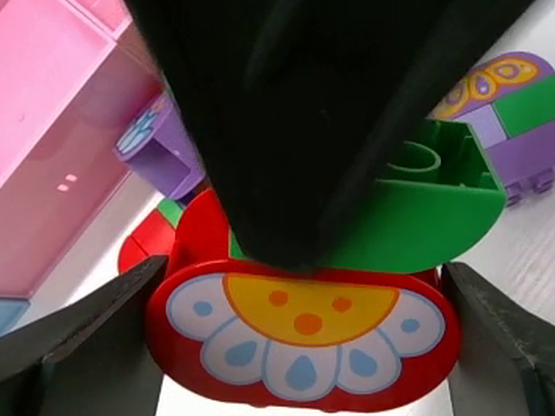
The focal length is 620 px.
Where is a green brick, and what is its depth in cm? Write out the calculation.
Pixel: (540, 102)
Edges: (525, 88), (541, 124)
Span in the image = √((541 - 525)² + (124 - 88)²) = 39 px
Actual span ≈ 1.8 cm
Distance from the camera = focal length × actual span / span in the image = 620 × 1.8 / 39 = 28.6 cm
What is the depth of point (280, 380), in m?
0.13
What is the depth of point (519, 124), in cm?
27.6
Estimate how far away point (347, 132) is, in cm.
8.6
